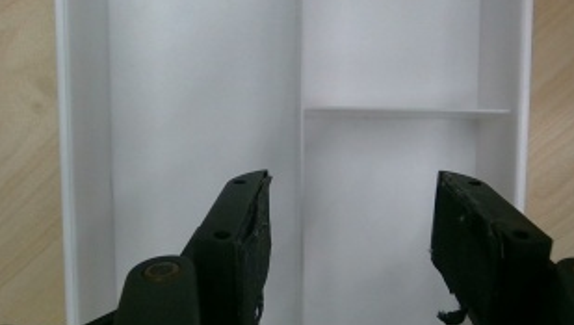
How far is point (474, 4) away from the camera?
0.16m

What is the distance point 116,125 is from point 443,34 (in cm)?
13.5

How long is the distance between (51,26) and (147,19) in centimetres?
3.6

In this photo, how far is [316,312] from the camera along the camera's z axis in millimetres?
163

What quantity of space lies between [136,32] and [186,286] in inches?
4.93

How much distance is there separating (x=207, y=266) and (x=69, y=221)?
3.29 inches

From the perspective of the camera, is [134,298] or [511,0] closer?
[134,298]

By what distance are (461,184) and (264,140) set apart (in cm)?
8.7

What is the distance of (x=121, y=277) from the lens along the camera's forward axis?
0.16m

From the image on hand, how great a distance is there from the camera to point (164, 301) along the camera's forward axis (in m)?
0.06

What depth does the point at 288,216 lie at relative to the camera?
0.16 m

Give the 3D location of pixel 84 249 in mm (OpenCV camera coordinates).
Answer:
(-69, 30, 142)

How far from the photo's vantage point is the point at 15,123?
16.2cm

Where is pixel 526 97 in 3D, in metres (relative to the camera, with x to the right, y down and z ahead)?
(0.084, -0.023, 0.135)

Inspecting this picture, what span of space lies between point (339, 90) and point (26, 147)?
12.3 centimetres

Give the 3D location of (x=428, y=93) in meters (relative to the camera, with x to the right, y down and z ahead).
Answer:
(0.058, -0.028, 0.162)

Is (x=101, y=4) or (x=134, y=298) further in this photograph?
(x=101, y=4)

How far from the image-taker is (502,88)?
146 millimetres

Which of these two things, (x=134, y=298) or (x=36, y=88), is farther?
(x=36, y=88)

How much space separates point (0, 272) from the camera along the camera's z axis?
16.3 cm

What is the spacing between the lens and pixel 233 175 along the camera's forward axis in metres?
0.16
